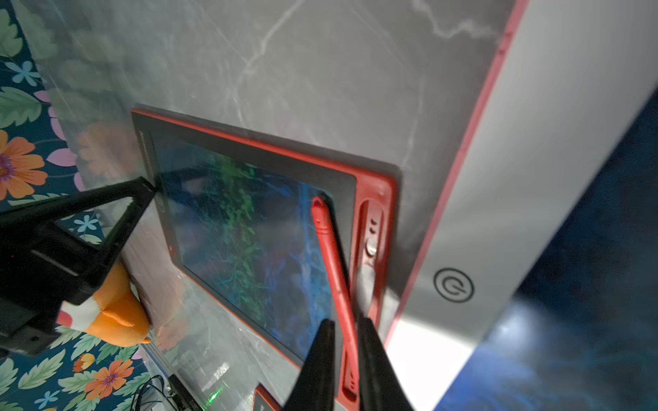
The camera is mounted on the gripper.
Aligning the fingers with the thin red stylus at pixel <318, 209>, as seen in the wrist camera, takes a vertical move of 0.041m up.
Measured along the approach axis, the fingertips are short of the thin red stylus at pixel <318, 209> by 0.027m.
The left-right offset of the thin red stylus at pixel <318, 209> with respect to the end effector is 0.007m to the left.
